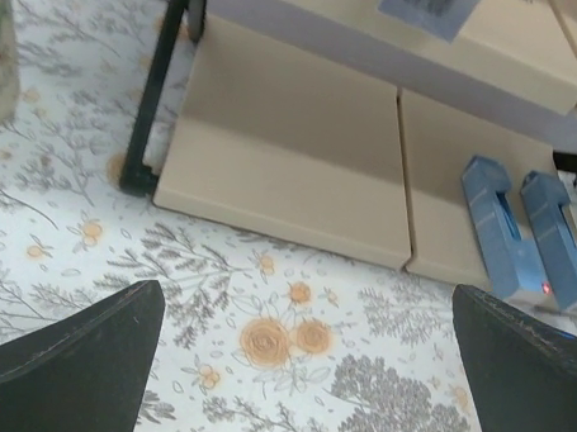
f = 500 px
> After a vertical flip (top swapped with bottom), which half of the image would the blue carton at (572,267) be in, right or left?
right
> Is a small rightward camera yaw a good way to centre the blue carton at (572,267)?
yes
